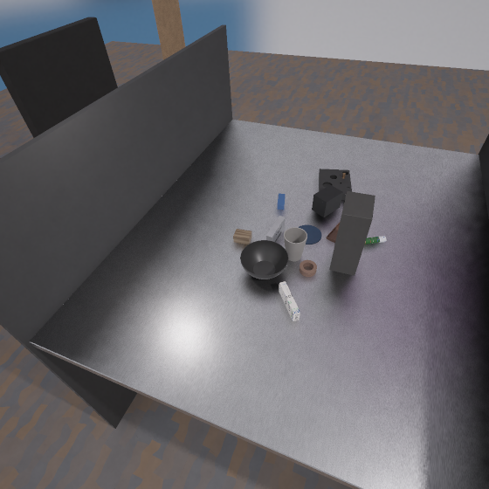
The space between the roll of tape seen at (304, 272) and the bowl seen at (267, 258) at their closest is 47 millimeters.
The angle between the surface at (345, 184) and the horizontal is 0°.
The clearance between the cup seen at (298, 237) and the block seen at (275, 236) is 43 millimeters.
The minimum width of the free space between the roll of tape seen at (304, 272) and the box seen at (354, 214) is 40 millimeters.
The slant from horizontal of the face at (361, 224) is 90°.
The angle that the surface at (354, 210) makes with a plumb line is 89°.
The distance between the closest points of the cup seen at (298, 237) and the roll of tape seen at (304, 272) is 20 millimeters.
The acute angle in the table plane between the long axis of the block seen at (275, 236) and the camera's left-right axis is 62°.
